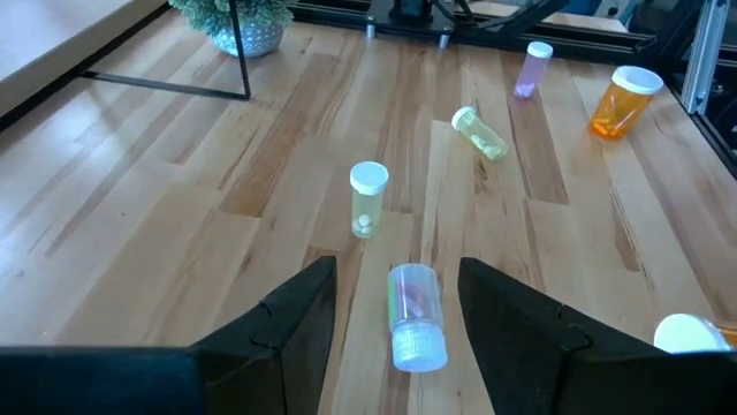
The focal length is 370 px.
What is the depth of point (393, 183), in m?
0.345
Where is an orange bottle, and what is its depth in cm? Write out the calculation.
Position in the image: (636, 85)
Endpoints: (605, 94), (642, 112)
Apparent span = sqrt((642 - 605)^2 + (112 - 94)^2) = 41 px
True span: about 4.1 cm
Depth = focal length * true span / apparent span = 370 * 4.1 / 41 = 37.0 cm
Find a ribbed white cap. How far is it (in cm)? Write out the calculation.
Position in the image: (418, 339)
Endpoints: (393, 346), (445, 346)
Apparent span = 445 - 393 = 52 px
True span: about 3.1 cm
Depth = focal length * true span / apparent span = 370 * 3.1 / 52 = 22.1 cm
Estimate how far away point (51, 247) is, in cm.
27.6
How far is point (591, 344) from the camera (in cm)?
6.0
